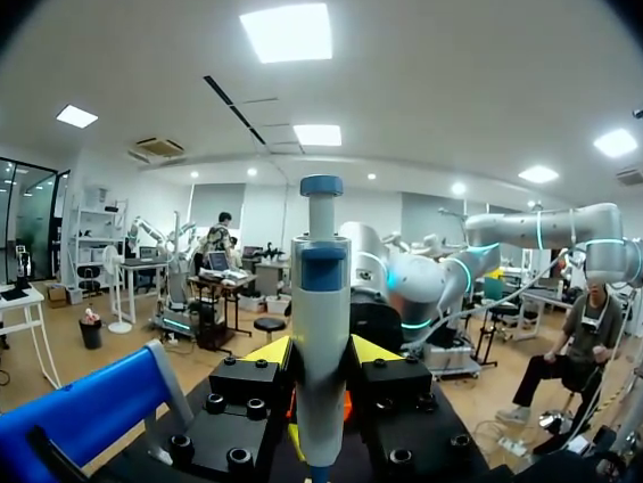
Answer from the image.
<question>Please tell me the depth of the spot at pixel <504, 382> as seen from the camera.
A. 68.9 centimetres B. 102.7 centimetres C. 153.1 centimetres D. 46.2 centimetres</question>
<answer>C</answer>
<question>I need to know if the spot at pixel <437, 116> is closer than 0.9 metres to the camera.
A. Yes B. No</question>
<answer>B</answer>
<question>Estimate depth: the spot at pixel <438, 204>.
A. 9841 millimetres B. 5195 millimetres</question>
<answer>B</answer>
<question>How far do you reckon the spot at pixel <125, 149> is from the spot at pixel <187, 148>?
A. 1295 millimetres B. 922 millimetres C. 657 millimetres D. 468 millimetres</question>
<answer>A</answer>
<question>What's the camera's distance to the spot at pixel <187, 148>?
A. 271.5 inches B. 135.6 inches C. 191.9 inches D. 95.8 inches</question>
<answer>B</answer>
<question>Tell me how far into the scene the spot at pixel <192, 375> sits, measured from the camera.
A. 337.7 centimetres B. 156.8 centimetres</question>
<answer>B</answer>
